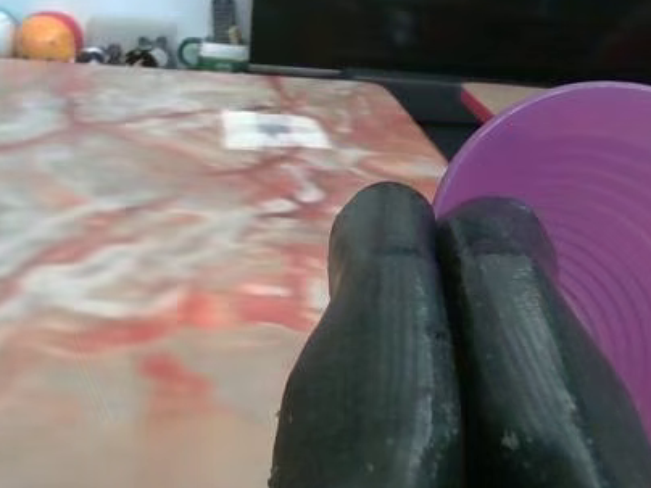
Quick one: depth of the spot at pixel [178, 36], in m? Round it. Leave out the unit.
1.30
camera to the spot at pixel [501, 145] distance pls
Answer in m. Round it. Leave out the unit.
0.12
The spot at pixel [237, 66] — depth, in m? Round it. Leave out the unit.
1.25
dist the spot at pixel [635, 148] to the spot at pixel [10, 95], in m? Round it. Leave out the unit.
0.64
If you measured straight from the spot at pixel [501, 145] to the spot at pixel [302, 303] with a ruler, what would you get, in m? Round it. Leave out the unit.
0.27
How far apart are the spot at pixel [237, 66] and the spot at pixel [178, 36] in real space, point to point, in m? Round it. Leave out the unit.
0.15
Relative to the camera, is the spot at pixel [635, 148] nearer than the spot at pixel [10, 95]? Write 1 for yes and 0 for no.
1
Check: the spot at pixel [302, 303] nearer than 0.2 m to camera? Write 1 for yes and 0 for no.
0
